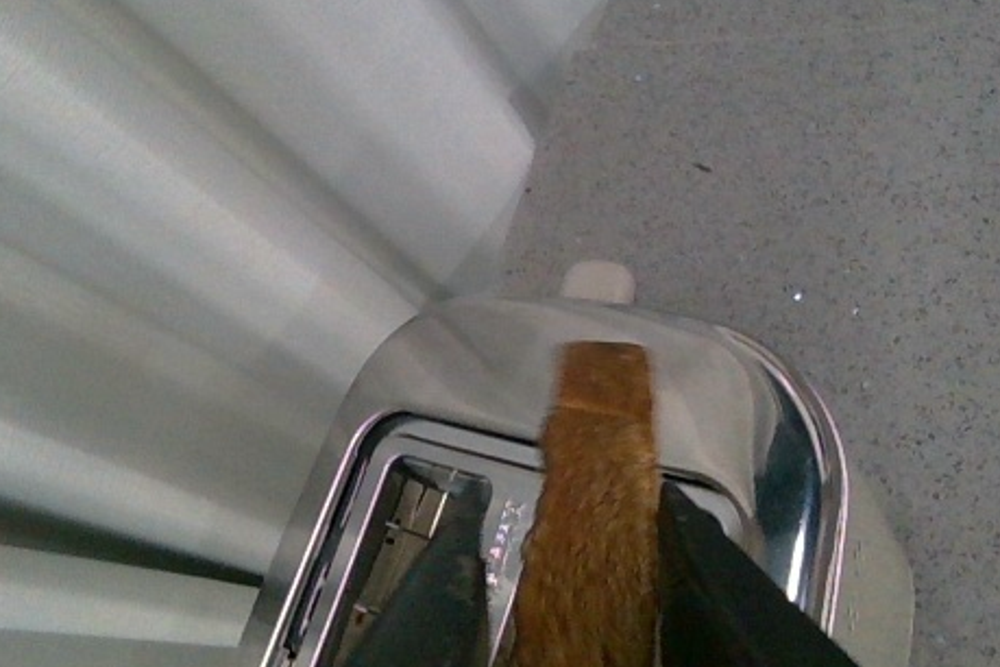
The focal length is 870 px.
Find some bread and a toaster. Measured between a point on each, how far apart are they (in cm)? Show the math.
Bread: at (584, 585), depth: about 9.0 cm
Toaster: at (772, 454), depth: about 19.6 cm
Offset across the image: about 5.6 cm
Depth offset = 19.6 - 9.0 = 10.6 cm
Total distance = sqrt(offset across the image^2 + depth offset^2) = sqrt(5.6^2 + 10.6^2) = 12.0 cm
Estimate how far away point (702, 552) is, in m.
0.084
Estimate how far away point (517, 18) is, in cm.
53.3
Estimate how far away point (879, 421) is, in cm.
35.7
